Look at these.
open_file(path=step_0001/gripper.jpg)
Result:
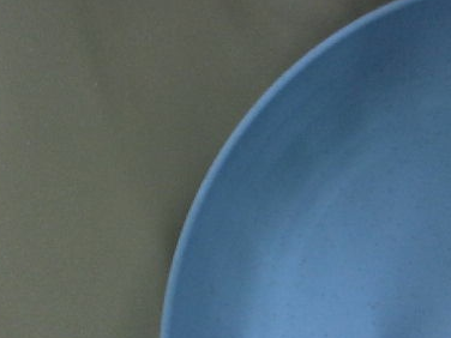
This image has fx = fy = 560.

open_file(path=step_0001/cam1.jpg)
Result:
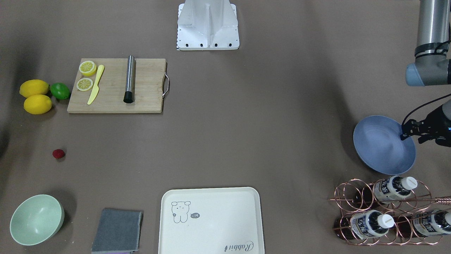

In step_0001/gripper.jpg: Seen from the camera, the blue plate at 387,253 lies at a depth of 184 mm.
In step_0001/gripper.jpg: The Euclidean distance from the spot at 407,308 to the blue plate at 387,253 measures 19 mm.
